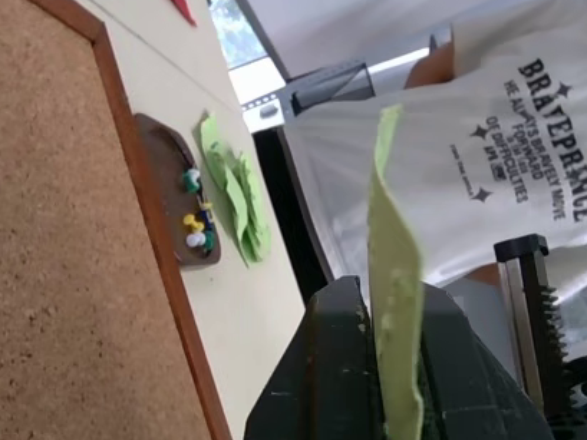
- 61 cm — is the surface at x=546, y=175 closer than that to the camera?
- No
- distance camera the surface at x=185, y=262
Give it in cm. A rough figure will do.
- 31 cm
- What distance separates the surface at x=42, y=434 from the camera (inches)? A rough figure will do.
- 6 in
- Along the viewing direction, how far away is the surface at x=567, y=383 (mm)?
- 143 mm
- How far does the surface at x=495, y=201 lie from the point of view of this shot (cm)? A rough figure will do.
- 87 cm
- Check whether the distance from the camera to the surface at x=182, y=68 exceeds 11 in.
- Yes
